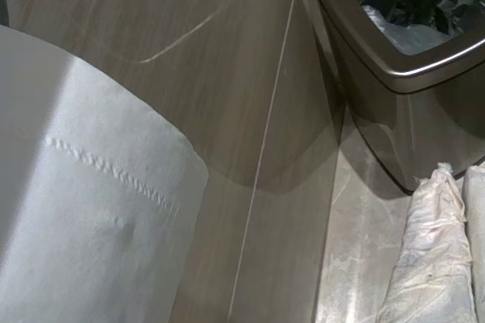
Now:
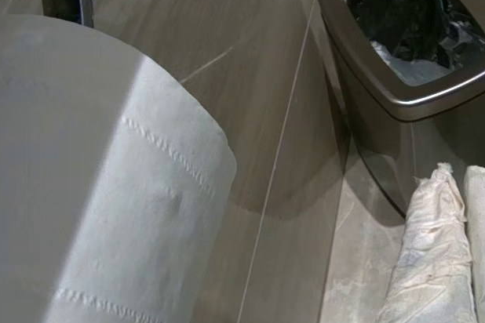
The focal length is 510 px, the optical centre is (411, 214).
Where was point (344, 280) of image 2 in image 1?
[341, 255]
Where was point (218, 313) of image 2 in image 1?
[207, 304]
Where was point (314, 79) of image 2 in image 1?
[303, 47]
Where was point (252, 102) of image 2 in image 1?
[235, 77]
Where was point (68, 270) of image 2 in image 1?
out of view
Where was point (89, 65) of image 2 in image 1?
out of view
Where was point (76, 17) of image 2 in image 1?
out of view
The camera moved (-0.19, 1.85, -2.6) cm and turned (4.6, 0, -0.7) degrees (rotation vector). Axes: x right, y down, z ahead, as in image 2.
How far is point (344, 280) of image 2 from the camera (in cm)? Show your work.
In image 1: (341, 255)
Lens distortion: small
With the camera's turn undone = (341, 255) rotated by (-4.6, 0, 0.7) degrees = (340, 296)
Shift in y = 296 − 280 = 16 px
Pixels from centre = 296 − 214 = 82 px
Depth = (focal length × move down − pixels from centre × move ahead) ÷ shift = (510 × 1.85 − 82 × (-2.6)) ÷ 16 = (943.5 − (-213.2)) ÷ 16 = 1156.7 ÷ 16 = 72.3 cm
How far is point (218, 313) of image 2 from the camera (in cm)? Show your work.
In image 1: (207, 304)
Lens distortion: small
With the camera's turn undone = (207, 304) rotated by (-4.6, 0, 0.7) degrees = (202, 344)
Shift in y = 344 − 313 = 31 px
Pixels from centre = 344 − 214 = 130 px
Depth = (focal length × move down − pixels from centre × move ahead) ÷ shift = (510 × 1.85 − 130 × (-2.6)) ÷ 31 = (943.5 − (-338)) ÷ 31 = 1281.5 ÷ 31 = 41.3 cm
